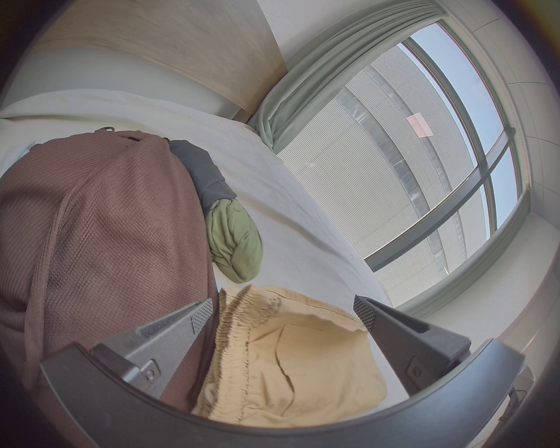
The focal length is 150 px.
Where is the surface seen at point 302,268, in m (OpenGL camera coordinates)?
(0.055, -0.106, -0.353)

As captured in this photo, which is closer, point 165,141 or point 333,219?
point 165,141

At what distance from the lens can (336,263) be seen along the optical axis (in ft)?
1.806

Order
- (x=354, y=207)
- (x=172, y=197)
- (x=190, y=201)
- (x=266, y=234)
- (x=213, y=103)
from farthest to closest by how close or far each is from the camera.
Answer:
(x=354, y=207) > (x=213, y=103) > (x=266, y=234) > (x=190, y=201) > (x=172, y=197)

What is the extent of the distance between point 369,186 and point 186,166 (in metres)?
1.259

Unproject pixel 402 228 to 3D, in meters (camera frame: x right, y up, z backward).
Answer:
(1.135, -0.041, -1.162)

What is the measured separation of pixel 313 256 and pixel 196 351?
1.256ft

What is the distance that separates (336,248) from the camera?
2.294 feet

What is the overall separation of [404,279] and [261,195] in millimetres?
1672

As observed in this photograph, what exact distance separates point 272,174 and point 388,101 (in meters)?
1.080

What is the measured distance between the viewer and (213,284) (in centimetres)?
15.9

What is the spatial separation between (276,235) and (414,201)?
1394mm

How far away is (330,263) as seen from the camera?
0.506m

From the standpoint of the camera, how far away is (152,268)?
9.9 centimetres

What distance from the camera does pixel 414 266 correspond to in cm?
114.3

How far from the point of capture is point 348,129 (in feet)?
3.108

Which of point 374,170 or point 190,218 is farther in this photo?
point 374,170

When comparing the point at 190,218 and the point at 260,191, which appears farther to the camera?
the point at 260,191

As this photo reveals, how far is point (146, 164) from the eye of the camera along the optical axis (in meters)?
0.117

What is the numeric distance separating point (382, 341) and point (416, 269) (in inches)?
68.94

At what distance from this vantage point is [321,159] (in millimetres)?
1075

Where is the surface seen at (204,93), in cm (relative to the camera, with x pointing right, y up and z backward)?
(-35.6, 61.8, -52.4)

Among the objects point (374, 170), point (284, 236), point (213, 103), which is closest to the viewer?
point (284, 236)
